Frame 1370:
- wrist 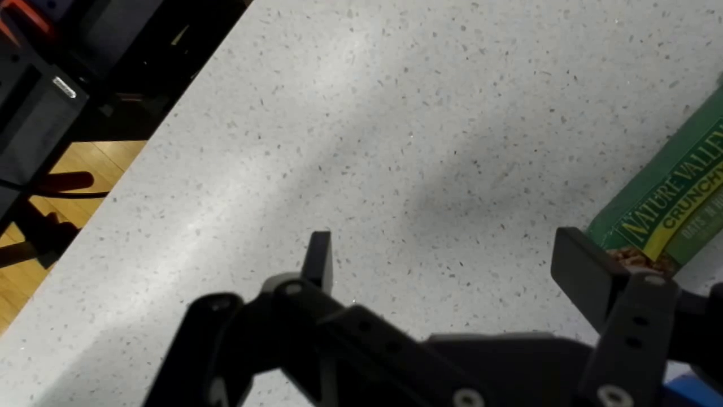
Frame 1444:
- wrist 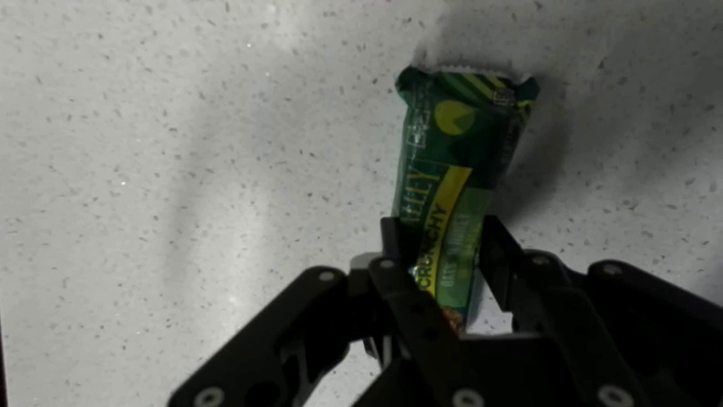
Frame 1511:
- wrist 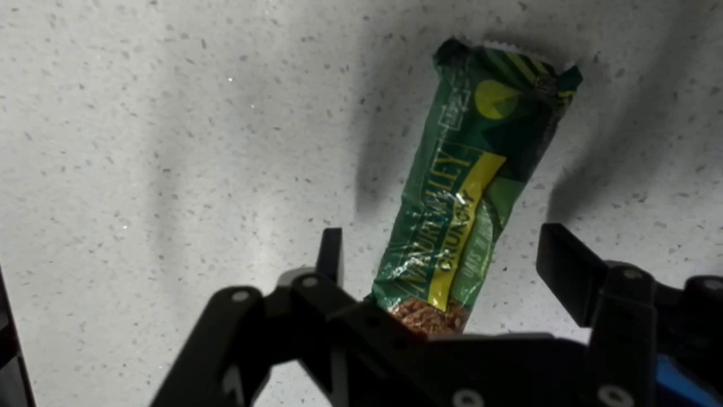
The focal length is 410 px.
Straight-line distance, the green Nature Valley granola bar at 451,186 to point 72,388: 0.244 meters.
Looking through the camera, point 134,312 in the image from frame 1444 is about 0.217 meters away.
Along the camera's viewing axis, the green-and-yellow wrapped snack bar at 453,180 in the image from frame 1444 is 0.147 meters out.
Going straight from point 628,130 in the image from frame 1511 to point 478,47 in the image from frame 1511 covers 0.067 meters.
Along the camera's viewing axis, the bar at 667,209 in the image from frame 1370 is 0.189 meters out.
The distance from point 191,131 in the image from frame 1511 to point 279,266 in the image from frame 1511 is 0.071 meters.
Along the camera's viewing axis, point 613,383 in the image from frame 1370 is 0.073 meters out.
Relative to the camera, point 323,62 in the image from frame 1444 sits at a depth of 0.162 meters.
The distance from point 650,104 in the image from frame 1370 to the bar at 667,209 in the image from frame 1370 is 0.054 meters.
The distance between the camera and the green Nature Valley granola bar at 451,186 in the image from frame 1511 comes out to 0.144 meters.
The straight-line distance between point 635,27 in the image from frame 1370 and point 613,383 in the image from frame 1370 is 0.192 meters.
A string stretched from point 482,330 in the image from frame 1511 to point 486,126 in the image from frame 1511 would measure 0.107 meters.
